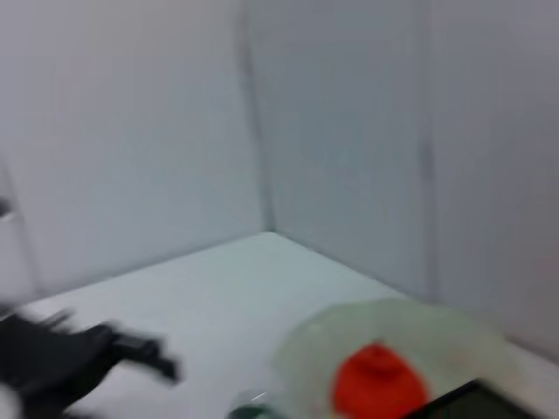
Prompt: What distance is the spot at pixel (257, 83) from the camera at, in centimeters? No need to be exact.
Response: 88 centimeters.

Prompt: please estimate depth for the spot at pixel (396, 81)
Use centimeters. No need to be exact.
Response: Around 62 centimeters.

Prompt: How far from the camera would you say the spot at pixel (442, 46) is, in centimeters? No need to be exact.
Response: 55 centimeters, roughly.

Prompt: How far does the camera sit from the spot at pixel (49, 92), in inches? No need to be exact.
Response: Its depth is about 30 inches.

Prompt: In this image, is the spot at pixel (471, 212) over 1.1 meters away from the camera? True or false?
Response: false

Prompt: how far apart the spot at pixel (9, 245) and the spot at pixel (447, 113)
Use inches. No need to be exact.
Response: Close to 25 inches.

